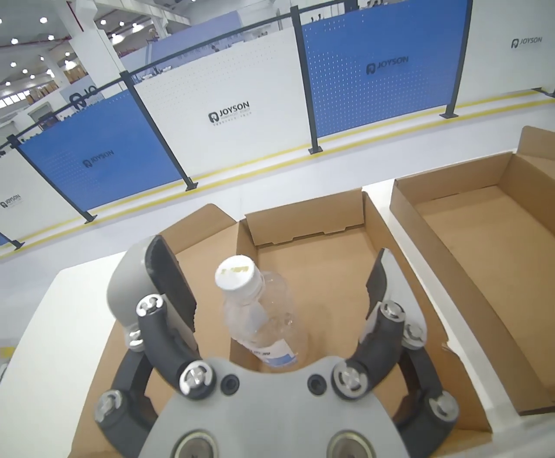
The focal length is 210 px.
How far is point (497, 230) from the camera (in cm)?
29.8
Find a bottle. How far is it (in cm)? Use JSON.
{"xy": [259, 312], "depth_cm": 15.7}
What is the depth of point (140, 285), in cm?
9.1
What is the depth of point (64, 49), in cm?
177.1
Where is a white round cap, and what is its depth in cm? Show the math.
Pixel: (237, 277)
Endpoints: (224, 261), (254, 294)
Size in the image = √((254 − 224)² + (294 − 261)²) = 45 px
True size ≈ 3.2 cm
Depth = focal length × true size ÷ size in the image = 210 × 3.2 ÷ 45 = 14.9 cm
